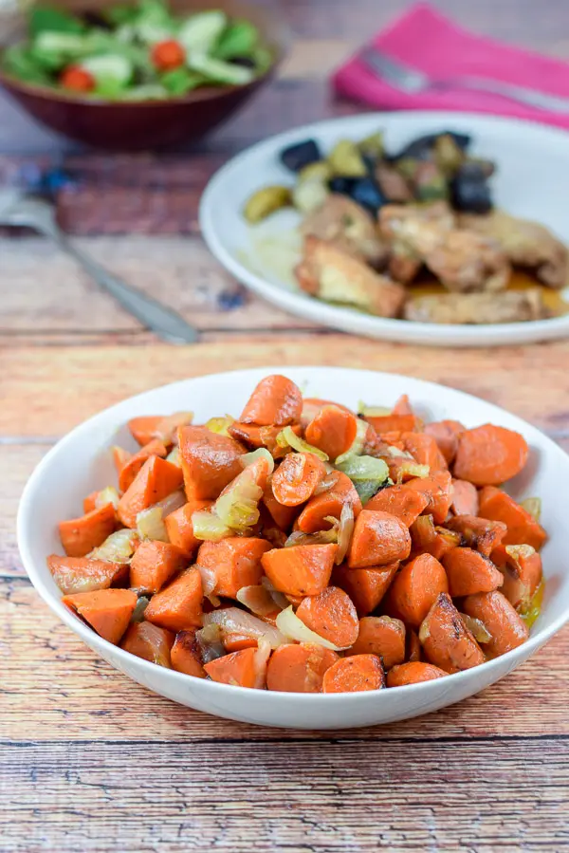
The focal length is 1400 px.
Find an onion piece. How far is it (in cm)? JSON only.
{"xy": [301, 630], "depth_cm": 56.3}
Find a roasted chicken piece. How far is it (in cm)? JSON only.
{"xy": [478, 306], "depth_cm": 86.1}
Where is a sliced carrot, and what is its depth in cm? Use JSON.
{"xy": [449, 638], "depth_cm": 56.5}
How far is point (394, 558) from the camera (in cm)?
57.2
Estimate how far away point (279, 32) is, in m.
1.10
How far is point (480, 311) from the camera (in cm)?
85.9
